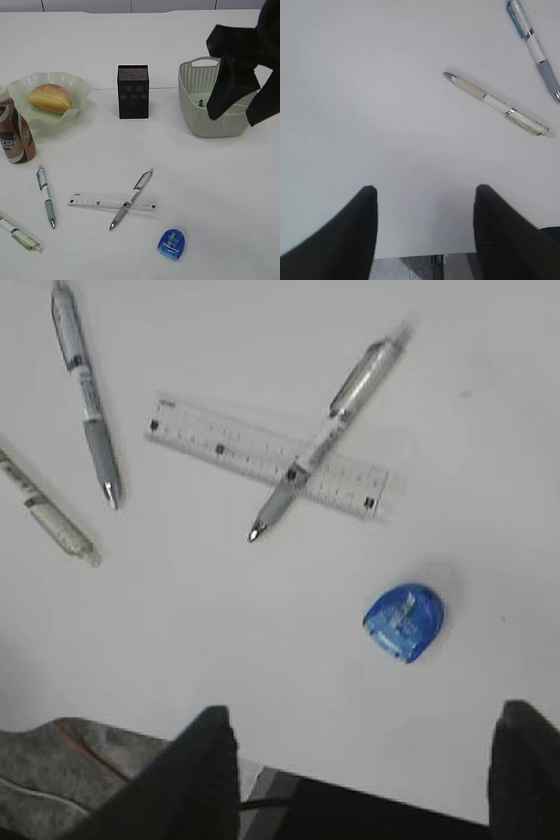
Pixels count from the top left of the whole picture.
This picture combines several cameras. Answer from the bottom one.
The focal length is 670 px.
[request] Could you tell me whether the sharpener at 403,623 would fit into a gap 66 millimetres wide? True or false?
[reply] True
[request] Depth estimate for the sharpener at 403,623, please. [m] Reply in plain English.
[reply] From the viewpoint of this photo, the sharpener at 403,623 is 0.354 metres away.
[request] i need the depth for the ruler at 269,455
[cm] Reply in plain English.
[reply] The ruler at 269,455 has a depth from the camera of 38.5 centimetres.
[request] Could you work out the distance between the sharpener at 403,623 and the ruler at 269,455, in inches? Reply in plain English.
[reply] distance from the sharpener at 403,623 to the ruler at 269,455 is roughly 4.9 inches
